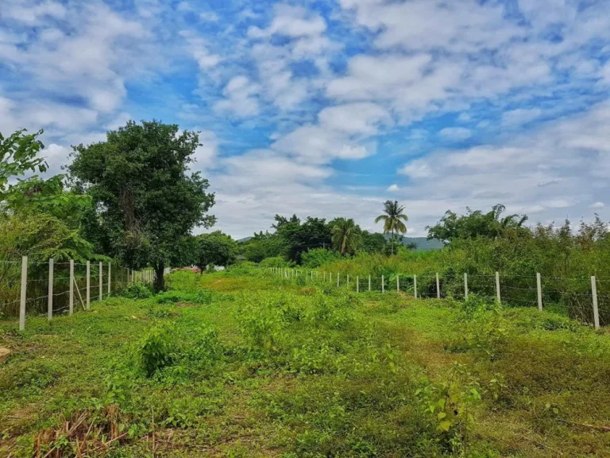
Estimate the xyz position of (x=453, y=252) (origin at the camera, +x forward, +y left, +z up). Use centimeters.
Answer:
(1634, -581, -91)

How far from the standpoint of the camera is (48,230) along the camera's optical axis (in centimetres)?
1026

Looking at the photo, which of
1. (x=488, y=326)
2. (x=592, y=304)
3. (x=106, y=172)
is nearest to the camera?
(x=488, y=326)

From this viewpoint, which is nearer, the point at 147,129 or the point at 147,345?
the point at 147,345

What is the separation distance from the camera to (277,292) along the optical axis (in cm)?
1661

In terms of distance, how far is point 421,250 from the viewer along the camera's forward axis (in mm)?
28703

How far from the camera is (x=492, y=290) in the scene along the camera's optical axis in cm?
1298

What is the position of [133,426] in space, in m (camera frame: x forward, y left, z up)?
(3.43, 1.40, -1.62)

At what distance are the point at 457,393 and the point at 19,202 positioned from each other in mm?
6655

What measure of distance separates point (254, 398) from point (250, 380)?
658 mm

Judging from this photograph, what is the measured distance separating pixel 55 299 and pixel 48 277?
852 millimetres

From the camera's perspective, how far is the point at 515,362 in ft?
18.0

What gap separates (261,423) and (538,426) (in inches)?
98.0

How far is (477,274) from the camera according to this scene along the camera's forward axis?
1362cm

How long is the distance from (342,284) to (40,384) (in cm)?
1912

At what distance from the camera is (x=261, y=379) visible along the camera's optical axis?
16.8 feet

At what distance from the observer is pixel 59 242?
405 inches

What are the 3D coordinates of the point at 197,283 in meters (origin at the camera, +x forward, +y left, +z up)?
(28.25, 7.26, -3.67)

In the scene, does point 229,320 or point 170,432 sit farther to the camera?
point 229,320

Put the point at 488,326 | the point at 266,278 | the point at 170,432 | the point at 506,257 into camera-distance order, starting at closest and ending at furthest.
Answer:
the point at 170,432, the point at 488,326, the point at 506,257, the point at 266,278

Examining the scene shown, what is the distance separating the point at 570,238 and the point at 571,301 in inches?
102

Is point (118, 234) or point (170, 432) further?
point (118, 234)

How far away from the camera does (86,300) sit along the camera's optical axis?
11.9m
